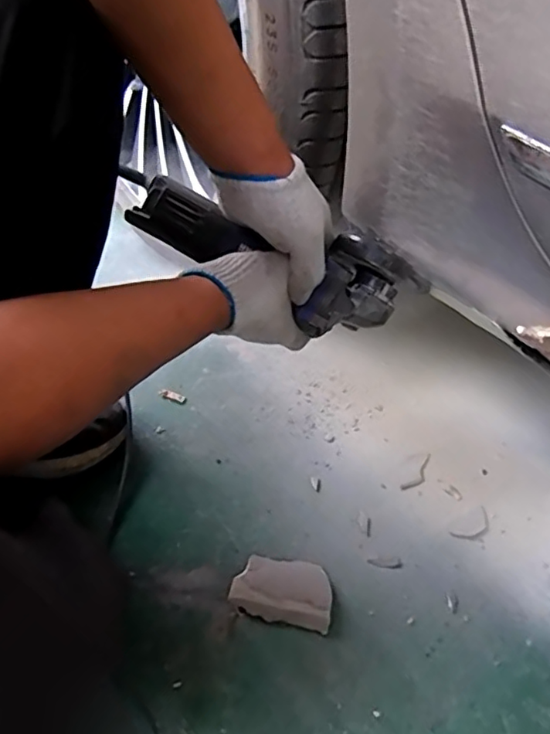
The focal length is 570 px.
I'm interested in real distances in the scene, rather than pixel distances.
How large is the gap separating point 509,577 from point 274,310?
39.7 centimetres

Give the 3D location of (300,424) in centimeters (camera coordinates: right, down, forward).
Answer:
(3.3, 7.5, 73.7)

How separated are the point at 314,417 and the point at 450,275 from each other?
0.979ft

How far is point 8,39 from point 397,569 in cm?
58.2

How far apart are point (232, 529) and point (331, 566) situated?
0.114m

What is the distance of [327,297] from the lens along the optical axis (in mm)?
537

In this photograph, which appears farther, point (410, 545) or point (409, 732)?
point (410, 545)

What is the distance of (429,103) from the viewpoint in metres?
0.443

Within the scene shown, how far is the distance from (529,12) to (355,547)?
51.0 centimetres

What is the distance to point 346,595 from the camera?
23.12 inches

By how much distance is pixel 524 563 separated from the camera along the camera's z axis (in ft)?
2.071

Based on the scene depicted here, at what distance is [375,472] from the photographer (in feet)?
2.289

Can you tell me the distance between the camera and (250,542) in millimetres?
618

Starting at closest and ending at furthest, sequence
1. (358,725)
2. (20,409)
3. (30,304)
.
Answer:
1. (20,409)
2. (30,304)
3. (358,725)

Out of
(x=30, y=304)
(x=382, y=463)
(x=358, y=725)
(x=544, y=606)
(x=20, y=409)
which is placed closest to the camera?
(x=20, y=409)

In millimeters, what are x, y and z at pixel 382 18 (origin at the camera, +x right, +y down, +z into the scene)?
(84, -271, 441)

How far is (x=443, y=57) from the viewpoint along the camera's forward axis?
0.418m

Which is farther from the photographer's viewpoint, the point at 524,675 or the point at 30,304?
the point at 524,675

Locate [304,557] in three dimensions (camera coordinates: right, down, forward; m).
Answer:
(0.032, 0.206, 0.611)

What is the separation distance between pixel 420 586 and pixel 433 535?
65 millimetres

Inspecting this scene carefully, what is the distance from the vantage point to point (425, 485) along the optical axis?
0.691m

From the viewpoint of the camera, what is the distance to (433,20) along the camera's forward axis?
41.2 cm
